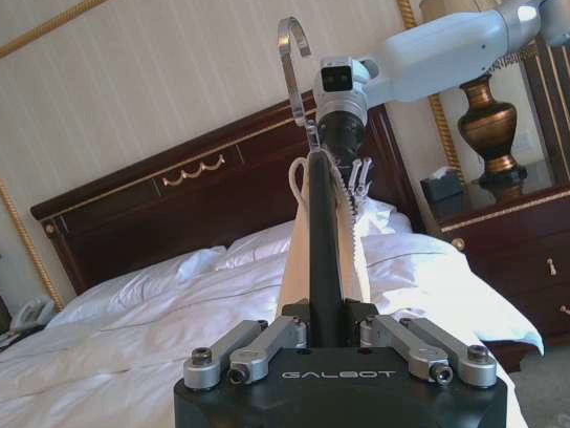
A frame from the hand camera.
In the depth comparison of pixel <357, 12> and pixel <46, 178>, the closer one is pixel <357, 12>.
